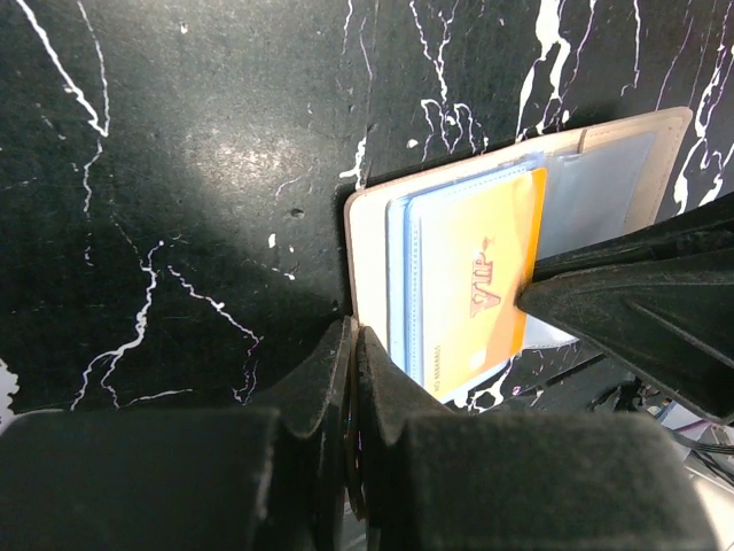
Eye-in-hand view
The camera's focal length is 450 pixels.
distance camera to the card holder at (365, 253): 0.135 m.
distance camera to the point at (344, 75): 0.112 m.
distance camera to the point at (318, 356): 0.113 m.
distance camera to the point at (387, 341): 0.157 m.
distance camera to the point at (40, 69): 0.080 m.
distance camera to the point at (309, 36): 0.103 m.
